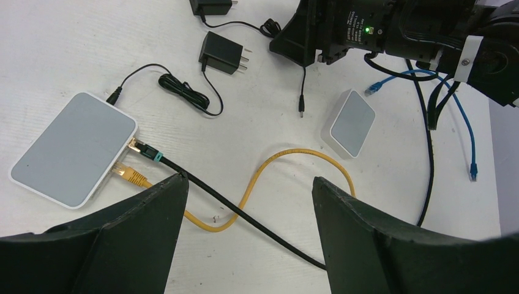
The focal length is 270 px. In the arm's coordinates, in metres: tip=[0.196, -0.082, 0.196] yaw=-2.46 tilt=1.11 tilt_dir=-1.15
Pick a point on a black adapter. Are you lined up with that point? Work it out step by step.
Black adapter: pixel (220, 54)
Spot straight below the gripper: (180, 186)
Error right in the image ≈ 0.034 m
Error up in the image ≈ 0.164 m
Image right, in the arm's axes = (cos(yaw), sin(yaw)) = (cos(-2.46), sin(-2.46)) = (-0.777, -0.630)
Image up, in the arm's axes = (-sin(yaw), cos(yaw)) = (0.630, -0.777)
Move = error right × image right + error up × image up = 0.034 × (-0.777, -0.630) + 0.164 × (0.630, -0.777) = (0.077, -0.149) m
Target = tip + move = (0.196, -0.082) + (0.077, -0.149) = (0.273, -0.231) m
Distance to move = √(0.077² + (-0.149)²) = 0.168 m
Lined up (within 0.02 m)? 0.168 ≥ 0.02, so no
